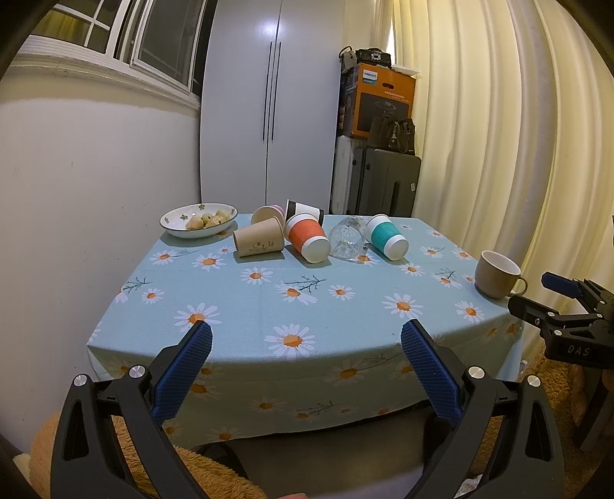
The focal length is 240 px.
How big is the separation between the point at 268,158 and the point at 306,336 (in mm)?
1601

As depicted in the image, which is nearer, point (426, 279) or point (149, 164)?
point (426, 279)

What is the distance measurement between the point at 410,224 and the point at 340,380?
23.06 inches

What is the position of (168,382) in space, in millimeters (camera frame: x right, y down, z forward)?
(-49, 44, 64)

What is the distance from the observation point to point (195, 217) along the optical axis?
52.1 cm

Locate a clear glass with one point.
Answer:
(347, 238)

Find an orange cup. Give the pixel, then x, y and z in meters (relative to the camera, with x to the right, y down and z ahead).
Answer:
(307, 238), at (-0.002, -0.034, 0.433)

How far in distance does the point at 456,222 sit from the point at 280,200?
1.266m

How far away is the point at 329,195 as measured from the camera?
185.5cm

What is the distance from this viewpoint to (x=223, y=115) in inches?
55.28

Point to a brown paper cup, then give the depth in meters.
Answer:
(258,243), 0.434 meters

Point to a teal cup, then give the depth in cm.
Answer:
(387, 237), 47.5 cm

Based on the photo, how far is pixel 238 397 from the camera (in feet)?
0.874

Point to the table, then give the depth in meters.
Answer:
(269,307), 0.330 meters

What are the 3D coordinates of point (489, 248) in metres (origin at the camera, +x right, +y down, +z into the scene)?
(0.871, -0.041, 0.898)

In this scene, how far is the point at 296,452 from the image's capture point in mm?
463

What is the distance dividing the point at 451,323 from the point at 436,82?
148.9 cm

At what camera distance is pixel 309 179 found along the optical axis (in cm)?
175.8

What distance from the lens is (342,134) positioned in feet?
5.210

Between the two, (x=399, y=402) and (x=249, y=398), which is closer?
(x=249, y=398)

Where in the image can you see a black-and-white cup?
(304, 209)

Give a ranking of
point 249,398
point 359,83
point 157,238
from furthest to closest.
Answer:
1. point 359,83
2. point 157,238
3. point 249,398

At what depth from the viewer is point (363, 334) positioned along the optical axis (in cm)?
29.3
